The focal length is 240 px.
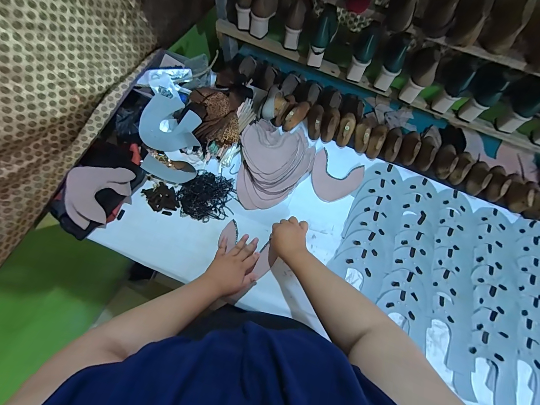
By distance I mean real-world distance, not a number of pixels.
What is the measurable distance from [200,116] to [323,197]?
1.512ft

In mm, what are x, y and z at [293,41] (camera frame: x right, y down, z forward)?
(75, -513, 753)

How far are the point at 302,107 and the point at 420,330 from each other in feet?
2.425

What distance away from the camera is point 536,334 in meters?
0.620

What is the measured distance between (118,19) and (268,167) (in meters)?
0.593

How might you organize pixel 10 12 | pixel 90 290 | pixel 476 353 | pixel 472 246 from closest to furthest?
pixel 10 12
pixel 476 353
pixel 472 246
pixel 90 290

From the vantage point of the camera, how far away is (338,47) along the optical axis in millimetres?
1001

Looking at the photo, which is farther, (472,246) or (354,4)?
(472,246)

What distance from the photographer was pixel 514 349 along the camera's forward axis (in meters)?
0.606

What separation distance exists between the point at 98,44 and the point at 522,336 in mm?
1371

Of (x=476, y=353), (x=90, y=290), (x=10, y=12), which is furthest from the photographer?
(x=90, y=290)

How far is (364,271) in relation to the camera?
654mm

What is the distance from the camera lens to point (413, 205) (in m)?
0.730

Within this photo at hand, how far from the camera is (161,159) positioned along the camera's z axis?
0.723 metres

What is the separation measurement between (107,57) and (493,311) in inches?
50.18

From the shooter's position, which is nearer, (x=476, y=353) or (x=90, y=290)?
(x=476, y=353)

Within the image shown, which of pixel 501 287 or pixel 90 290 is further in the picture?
pixel 90 290

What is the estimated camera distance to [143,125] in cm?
69.2

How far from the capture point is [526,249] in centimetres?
70.5

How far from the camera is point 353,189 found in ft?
2.421

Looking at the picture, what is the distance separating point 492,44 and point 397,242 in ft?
1.708

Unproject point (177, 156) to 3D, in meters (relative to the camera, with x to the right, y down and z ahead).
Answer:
(-0.287, -0.141, 0.731)

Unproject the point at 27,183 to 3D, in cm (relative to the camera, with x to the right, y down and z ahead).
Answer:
(-68.1, -5.3, 66.3)
